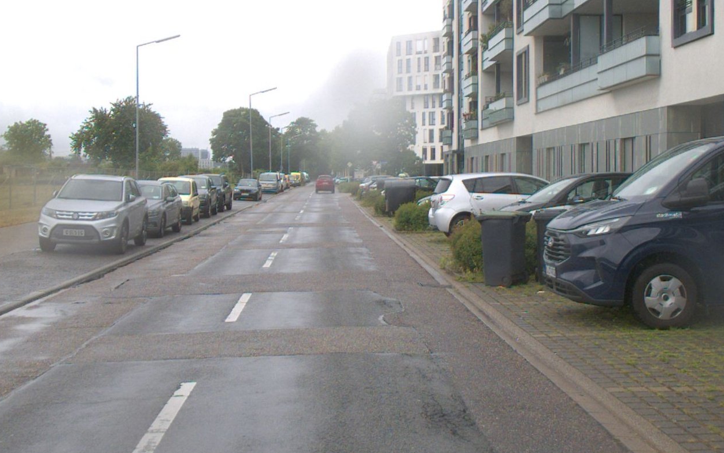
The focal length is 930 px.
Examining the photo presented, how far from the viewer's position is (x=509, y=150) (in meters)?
51.3

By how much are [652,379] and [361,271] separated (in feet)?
28.5

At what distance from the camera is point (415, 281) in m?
15.0

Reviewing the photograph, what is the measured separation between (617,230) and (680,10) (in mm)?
19286

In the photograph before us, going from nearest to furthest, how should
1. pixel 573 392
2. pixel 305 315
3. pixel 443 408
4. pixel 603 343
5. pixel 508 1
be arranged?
pixel 443 408
pixel 573 392
pixel 603 343
pixel 305 315
pixel 508 1

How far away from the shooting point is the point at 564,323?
10.4 metres

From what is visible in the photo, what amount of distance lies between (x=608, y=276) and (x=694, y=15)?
1788 centimetres

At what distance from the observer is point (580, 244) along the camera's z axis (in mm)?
9920

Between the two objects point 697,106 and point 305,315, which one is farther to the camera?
point 697,106

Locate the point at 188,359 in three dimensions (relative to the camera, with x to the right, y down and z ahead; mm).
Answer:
(-1537, 1122, 8327)

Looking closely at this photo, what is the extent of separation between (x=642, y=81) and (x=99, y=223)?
1798 centimetres

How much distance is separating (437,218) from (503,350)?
13720 mm

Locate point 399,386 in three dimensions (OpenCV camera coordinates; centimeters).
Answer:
(28, 113, 703)

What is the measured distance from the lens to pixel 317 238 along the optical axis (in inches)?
996

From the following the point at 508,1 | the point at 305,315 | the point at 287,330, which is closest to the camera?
the point at 287,330

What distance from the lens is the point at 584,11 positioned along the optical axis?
123 ft

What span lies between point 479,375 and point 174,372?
250 cm

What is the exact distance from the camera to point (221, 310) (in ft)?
37.4

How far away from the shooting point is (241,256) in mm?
19826

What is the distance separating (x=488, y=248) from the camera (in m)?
13.9

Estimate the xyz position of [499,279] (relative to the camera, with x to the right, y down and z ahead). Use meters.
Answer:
(2.02, 0.74, 13.76)

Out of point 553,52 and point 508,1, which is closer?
point 553,52

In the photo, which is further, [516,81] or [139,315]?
[516,81]
